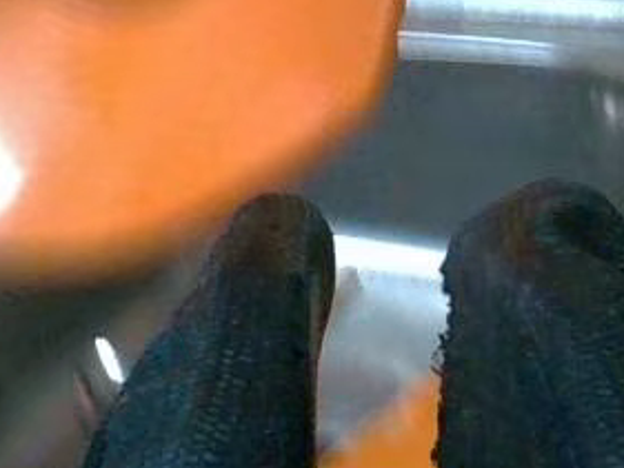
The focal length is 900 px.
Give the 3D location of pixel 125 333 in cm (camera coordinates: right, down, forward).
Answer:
(-11.1, 5.8, 54.3)

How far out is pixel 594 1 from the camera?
49.2cm

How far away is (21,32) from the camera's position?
0.273 m

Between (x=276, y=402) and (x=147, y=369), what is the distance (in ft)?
0.039

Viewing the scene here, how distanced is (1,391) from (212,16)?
30.9cm

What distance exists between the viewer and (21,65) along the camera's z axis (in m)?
0.269

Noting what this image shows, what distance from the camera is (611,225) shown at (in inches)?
3.67

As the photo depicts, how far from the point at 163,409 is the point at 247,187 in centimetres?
15.0

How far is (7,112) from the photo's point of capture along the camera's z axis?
26.4cm

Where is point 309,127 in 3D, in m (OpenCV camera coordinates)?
(-0.001, -0.025, 0.205)

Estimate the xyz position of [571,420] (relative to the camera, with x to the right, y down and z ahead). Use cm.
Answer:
(1.8, 1.3, 6.4)

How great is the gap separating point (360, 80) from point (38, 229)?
10.4cm

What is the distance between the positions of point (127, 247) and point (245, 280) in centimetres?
16.1

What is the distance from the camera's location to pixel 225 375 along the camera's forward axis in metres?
0.067

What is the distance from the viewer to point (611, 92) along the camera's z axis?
1.453 feet

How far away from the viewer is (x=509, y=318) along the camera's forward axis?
7.5 cm

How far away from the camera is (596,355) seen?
0.067 meters
